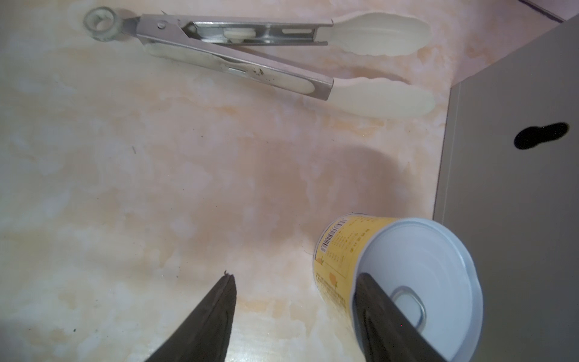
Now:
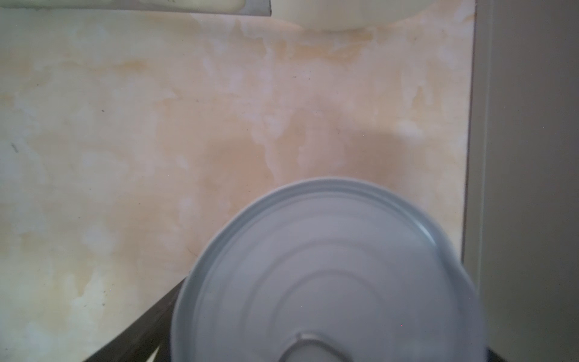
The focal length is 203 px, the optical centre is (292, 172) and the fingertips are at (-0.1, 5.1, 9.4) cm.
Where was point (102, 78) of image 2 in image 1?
[205, 113]
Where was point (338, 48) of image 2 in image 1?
[362, 127]
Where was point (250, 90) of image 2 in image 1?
[303, 143]
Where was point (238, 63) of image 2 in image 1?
[297, 123]
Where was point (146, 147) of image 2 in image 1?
[227, 167]
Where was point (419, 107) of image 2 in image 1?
[407, 175]
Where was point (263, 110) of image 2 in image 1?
[309, 158]
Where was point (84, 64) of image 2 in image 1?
[195, 102]
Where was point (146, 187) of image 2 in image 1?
[223, 195]
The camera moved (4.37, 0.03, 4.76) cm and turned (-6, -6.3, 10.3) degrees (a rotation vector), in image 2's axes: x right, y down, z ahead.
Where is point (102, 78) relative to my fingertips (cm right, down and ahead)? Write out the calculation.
Match in image 1: (205, 113)
Lens distortion: small
Without the rotation = (205, 113) rotated by (6, 6.3, -10.3) degrees = (217, 107)
Parallax in x = 217 - 102 = 115 px
Pixels from centre = 217 - 292 = -75 px
Depth = (focal length * move right - pixels from centre * move ahead) / parallax = (203 * 4.37 - (-75) * 4.76) / 115 = (887.11 - (-357)) / 115 = 1244.11 / 115 = 10.8 cm
Right of the camera ~ -10.2 cm
Down from the camera ~ -4.7 cm
Offset = (right, down, depth) - fingertips = (-10.2, -4.7, 10.8) - (-0.1, 5.1, 9.4) = (-10.1, -9.8, 1.4) cm
Is that point where the fingertips would close? no
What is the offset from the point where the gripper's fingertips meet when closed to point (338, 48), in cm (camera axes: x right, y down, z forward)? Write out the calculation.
Match in image 1: (362, 127)
Lens distortion: small
Without the rotation = (362, 127) rotated by (6, 6.3, -10.3) degrees = (379, 87)
Parallax in x = 379 - 338 = 41 px
Pixels from centre = 379 - 292 = 87 px
Depth = (focal length * move right - pixels from centre * move ahead) / parallax = (203 * 4.37 - 87 * 4.76) / 41 = (887.11 - 414.12) / 41 = 472.99 / 41 = 11.5 cm
Right of the camera ~ 2.6 cm
Down from the camera ~ -6.5 cm
Offset = (right, down, depth) - fingertips = (2.6, -6.5, 11.5) - (-0.1, 5.1, 9.4) = (2.7, -11.6, 2.1) cm
Is that point where the fingertips would close? no
